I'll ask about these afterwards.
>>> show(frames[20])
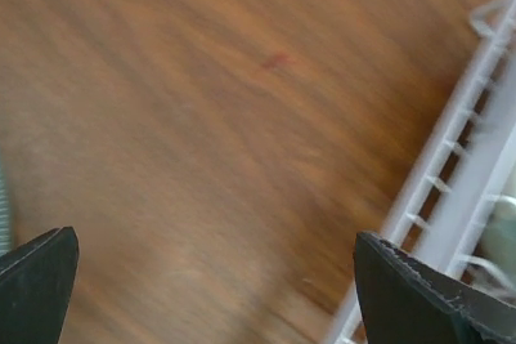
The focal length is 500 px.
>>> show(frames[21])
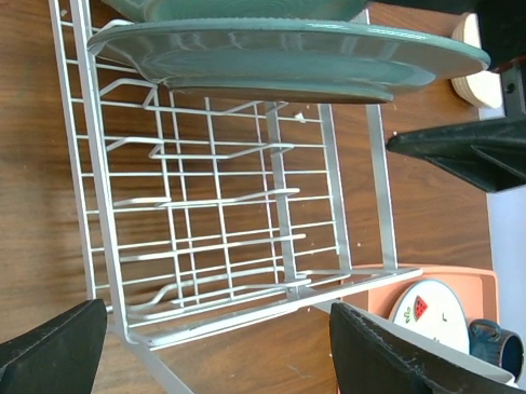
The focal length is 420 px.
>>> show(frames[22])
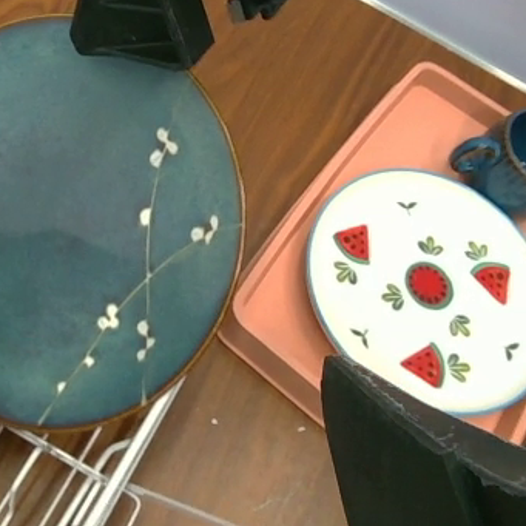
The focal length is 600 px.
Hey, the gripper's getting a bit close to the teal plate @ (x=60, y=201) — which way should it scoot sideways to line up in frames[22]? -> left
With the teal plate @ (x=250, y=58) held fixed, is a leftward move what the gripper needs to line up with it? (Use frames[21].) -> no
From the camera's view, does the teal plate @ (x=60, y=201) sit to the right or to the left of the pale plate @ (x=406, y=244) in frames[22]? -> left
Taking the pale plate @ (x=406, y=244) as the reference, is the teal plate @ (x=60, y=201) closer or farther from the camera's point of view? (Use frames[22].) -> closer
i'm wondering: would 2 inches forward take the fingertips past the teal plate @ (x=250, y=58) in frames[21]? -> no
